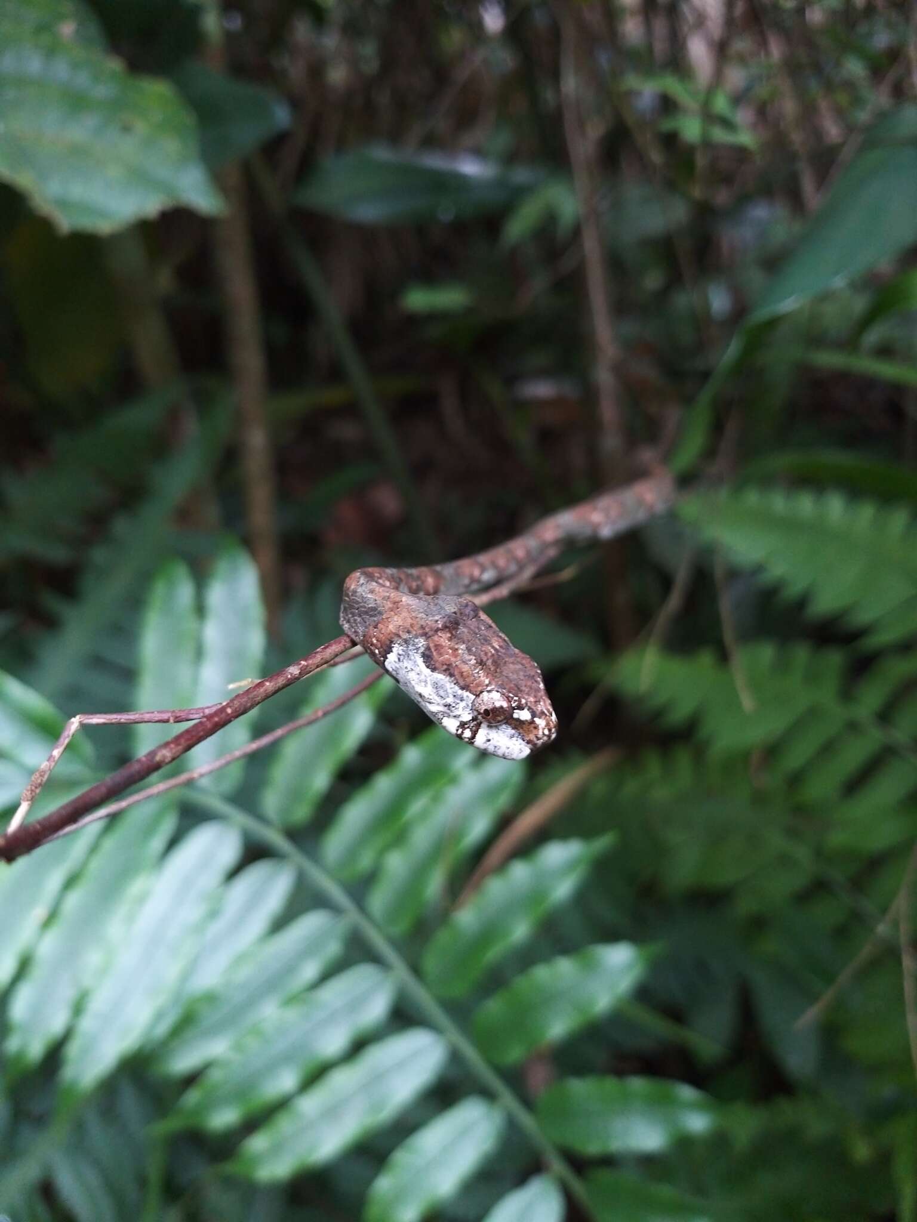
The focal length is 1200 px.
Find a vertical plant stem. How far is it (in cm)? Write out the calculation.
Location: (251, 385)
Opposite edges: (229, 169), (273, 634)
Span in pixels = √((273 − 229)² + (634 − 169)²) = 467 px
Actual span ≈ 17.1 cm
Depth = focal length × actual span ÷ span in pixels = 1200 × 17.1 ÷ 467 = 43.9 cm
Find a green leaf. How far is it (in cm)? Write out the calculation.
Location: (150, 957)
Opposite edges: (74, 1091), (224, 825)
Span in pixels = √((224 − 74)² + (1091 − 825)²) = 305 px
Actual span ≈ 6.0 cm
Depth = focal length × actual span ÷ span in pixels = 1200 × 6.0 ÷ 305 = 23.6 cm
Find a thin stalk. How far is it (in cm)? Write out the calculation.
Location: (346, 361)
Opposite edges: (255, 159), (434, 551)
Span in pixels = √((434 − 255)² + (551 − 159)²) = 431 px
Actual span ≈ 17.8 cm
Depth = focal length × actual span ÷ span in pixels = 1200 × 17.8 ÷ 431 = 49.6 cm
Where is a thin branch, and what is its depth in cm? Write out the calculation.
Location: (224, 758)
Opposite edges: (48, 842), (382, 677)
Span in pixels = √((382 − 48)² + (842 − 677)²) = 373 px
Actual span ≈ 5.3 cm
Depth = focal length × actual span ÷ span in pixels = 1200 × 5.3 ÷ 373 = 17.1 cm
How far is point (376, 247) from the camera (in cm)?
58.4
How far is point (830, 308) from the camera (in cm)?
41.2
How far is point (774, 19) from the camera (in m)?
0.349
